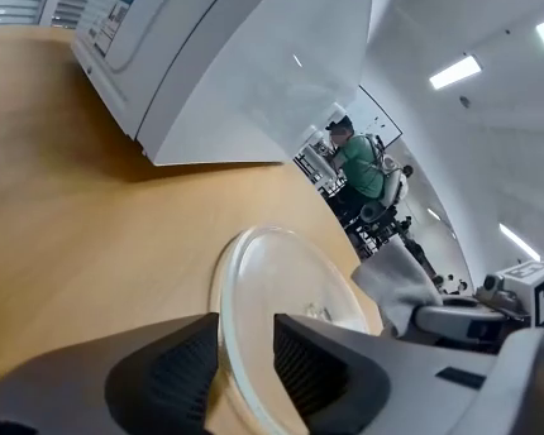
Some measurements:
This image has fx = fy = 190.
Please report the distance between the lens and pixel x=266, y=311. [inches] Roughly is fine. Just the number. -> 6
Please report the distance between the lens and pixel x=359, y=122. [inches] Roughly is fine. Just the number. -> 96
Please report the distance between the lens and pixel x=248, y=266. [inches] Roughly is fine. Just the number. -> 7
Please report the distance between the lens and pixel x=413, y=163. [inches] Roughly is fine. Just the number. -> 143
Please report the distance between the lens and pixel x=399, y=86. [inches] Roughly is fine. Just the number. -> 121
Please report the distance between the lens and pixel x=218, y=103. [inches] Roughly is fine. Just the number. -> 5
